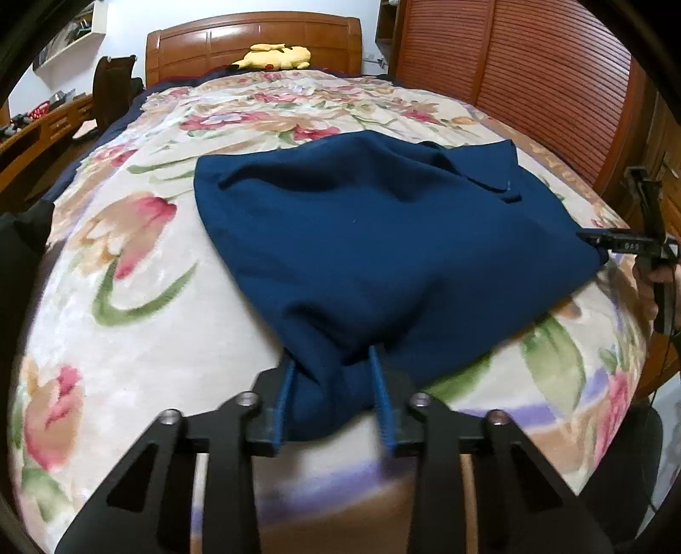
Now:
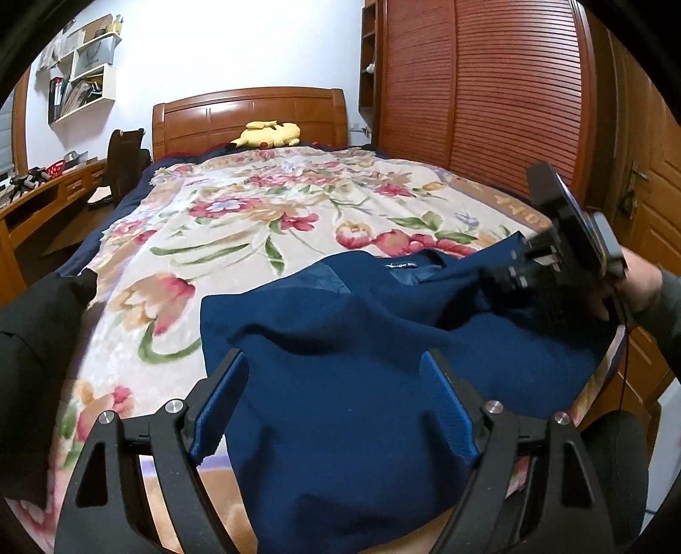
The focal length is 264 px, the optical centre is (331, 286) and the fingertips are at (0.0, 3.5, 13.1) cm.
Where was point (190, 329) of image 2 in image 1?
[165, 267]
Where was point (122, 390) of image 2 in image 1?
[69, 372]
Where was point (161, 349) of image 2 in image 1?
[122, 302]
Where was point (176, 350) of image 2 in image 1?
[142, 302]
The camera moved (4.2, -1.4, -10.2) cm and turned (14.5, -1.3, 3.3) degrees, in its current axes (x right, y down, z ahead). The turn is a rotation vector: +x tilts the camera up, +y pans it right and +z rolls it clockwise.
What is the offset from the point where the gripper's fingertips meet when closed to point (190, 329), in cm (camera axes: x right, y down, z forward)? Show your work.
In image 1: (165, 267)
Lens distortion: large, but it has little effect on this depth
With the camera's turn undone = (165, 267) rotated by (-14.5, 1.3, -3.3) degrees = (171, 344)
Disparity in x = 171 - 190 = -19 px
Pixels from centre = 171 - 331 = -160 px
Depth = (focal length * move right - pixels from centre * move ahead) / disparity = (264 * 4.2 - (-160) * (-10.2)) / (-19) = (1108.8 - 1632) / (-19) = -523.2 / (-19) = 27.5 cm
Right of the camera ~ -16.6 cm
Down from the camera ~ 5.0 cm
Offset = (right, down, depth) - fingertips = (-16.6, 5.0, 27.5) - (0.0, 3.5, 13.1) = (-16.6, 1.5, 14.4) cm
Between the fingers? no
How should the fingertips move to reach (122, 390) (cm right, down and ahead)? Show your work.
In image 1: (69, 372)
Lens distortion: large, but it has little effect on this depth
With the camera's turn undone = (69, 372) rotated by (-14.5, 1.3, -3.3) degrees = (55, 469)
Disparity in y = 469 - 390 = 79 px
Pixels from centre = 469 - 286 = 183 px
Depth = (focal length * move down - pixels from centre * move ahead) / disparity = (264 * (-1.4) - 183 * (-10.2)) / 79 = (-369.6 - (-1866.6)) / 79 = 1497 / 79 = 18.9 cm
Right of the camera ~ -21.3 cm
Down from the camera ~ 10.5 cm
Offset = (right, down, depth) - fingertips = (-21.3, 10.5, 18.9) - (0.0, 3.5, 13.1) = (-21.3, 7.0, 5.8) cm
Between the fingers? no
